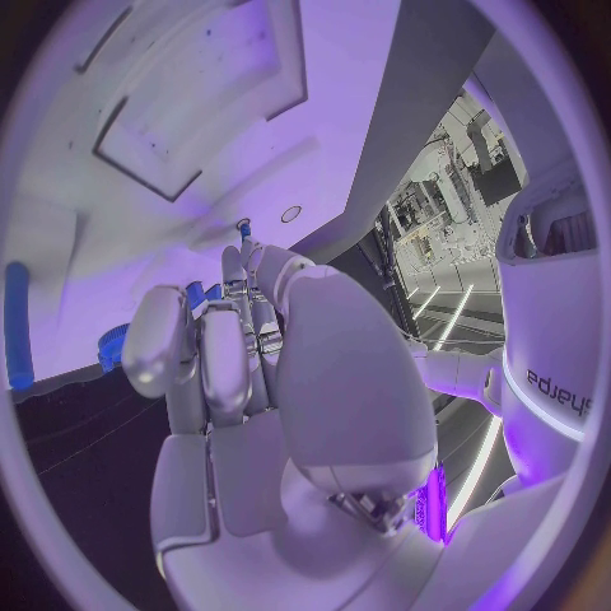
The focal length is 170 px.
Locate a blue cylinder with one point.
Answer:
(15, 341)

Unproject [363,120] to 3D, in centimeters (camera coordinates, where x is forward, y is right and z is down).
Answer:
(9.6, 4.8, -11.2)

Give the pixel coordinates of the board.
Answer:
(153, 77)

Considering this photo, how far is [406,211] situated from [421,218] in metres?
0.334

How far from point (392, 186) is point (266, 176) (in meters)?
0.275

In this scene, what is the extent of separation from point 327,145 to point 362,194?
14.8 cm

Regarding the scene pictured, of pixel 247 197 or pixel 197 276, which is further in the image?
pixel 197 276

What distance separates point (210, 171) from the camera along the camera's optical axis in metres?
0.074

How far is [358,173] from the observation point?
6.65 inches

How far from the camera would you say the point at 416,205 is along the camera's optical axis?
2578 millimetres

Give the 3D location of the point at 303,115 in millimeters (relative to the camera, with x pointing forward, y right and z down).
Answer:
(75, 2, -86)

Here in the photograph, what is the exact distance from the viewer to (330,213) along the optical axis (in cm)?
23.1

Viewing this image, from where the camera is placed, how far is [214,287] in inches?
7.77

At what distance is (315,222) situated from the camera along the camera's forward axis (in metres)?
0.228

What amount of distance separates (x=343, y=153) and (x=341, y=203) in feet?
0.324

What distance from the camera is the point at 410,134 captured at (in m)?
0.134

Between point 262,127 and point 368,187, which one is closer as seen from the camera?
point 262,127

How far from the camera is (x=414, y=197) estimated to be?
2563mm

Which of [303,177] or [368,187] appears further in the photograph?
[368,187]
